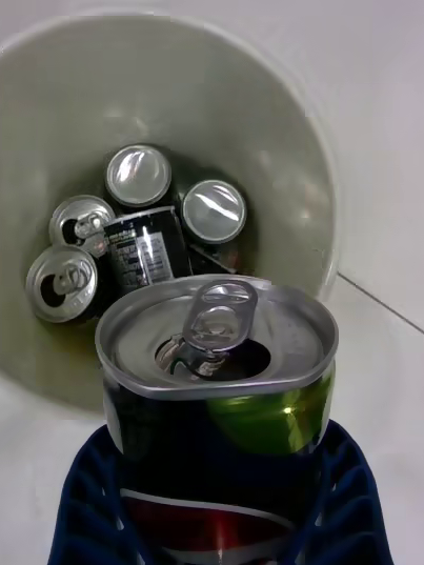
Is it the spot at (8, 157) or the spot at (40, 543) that's farther from the camera? the spot at (40, 543)
Which is farther from the spot the photo was taken from, the spot at (57, 404) or the spot at (125, 178)? the spot at (125, 178)
How far does the camera sit from the spot at (13, 530)? around 389 mm
